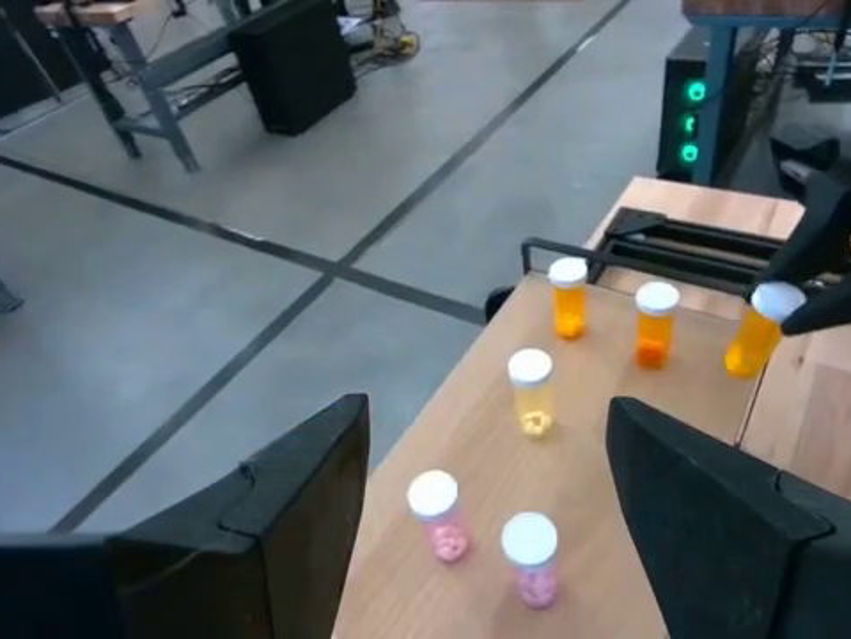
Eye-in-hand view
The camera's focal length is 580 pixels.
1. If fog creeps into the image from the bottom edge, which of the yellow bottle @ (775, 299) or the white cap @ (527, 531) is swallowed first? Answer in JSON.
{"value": "the white cap"}
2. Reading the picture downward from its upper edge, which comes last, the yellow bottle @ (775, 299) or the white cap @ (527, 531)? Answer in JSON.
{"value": "the white cap"}
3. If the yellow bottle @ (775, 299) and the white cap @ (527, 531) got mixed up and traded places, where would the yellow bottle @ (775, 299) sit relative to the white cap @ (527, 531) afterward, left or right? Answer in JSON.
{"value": "left"}
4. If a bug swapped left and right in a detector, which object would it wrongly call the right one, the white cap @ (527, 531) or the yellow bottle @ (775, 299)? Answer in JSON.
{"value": "the white cap"}
